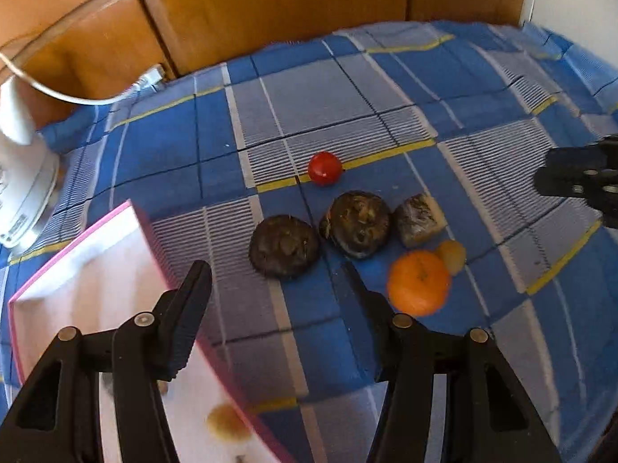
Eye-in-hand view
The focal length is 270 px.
Query: distance camera the small yellow fruit
Result: Approximately 6 inches.
Query: Find the true width of the red tomato.
Result: Looks like 1 inch.
Query: I want to know how far the pink box at (96, 285) is from the small yellow fruit at (451, 254).
Result: I'd say 11 inches.
